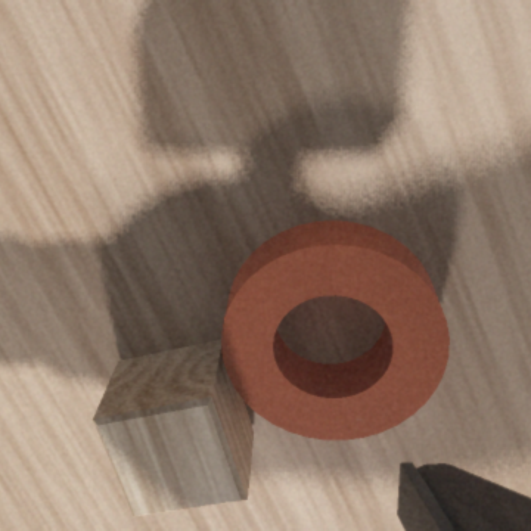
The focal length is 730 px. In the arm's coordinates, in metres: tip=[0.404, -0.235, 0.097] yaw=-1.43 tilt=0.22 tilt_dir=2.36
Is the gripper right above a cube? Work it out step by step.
Cube: at (176, 431)
Going straight down, the gripper lands at: (205, 203)
Offset right in the picture ≈ -0.004 m
Offset up in the picture ≈ -0.054 m
Picture right, in the arm's axes = (cos(yaw), sin(yaw)) = (cos(-1.43), sin(-1.43)) = (0.140, -0.990)
Picture up, in the arm's axes = (-sin(yaw), cos(yaw)) = (0.990, 0.140)
Move = offset right × picture right + offset up × picture up = -0.004 × (0.140, -0.990) + (-0.054) × (0.990, 0.140) = (-0.054, -0.004) m
Goal = tip + move = (0.404, -0.235) + (-0.054, -0.004) = (0.350, -0.239) m
Distance to move = √((-0.054)² + (-0.004)²) = 0.054 m
Lined up (within 0.02 m)? 0.054 ≥ 0.02, so no
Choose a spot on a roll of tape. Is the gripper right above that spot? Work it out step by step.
Roll of tape: at (351, 384)
Going straight down, the gripper lands at: (205, 203)
Offset right in the picture ≈ 0.044 m
Offset up in the picture ≈ -0.049 m
Picture right, in the arm's axes = (cos(yaw), sin(yaw)) = (cos(-1.43), sin(-1.43)) = (0.140, -0.990)
Picture up, in the arm's axes = (-sin(yaw), cos(yaw)) = (0.990, 0.140)
Move = offset right × picture right + offset up × picture up = 0.044 × (0.140, -0.990) + (-0.049) × (0.990, 0.140) = (-0.042, -0.050) m
Goal = tip + move = (0.404, -0.235) + (-0.042, -0.050) = (0.362, -0.285) m
Distance to move = √((-0.042)² + (-0.050)²) = 0.065 m
Lined up (within 0.02 m)? 0.065 ≥ 0.02, so no
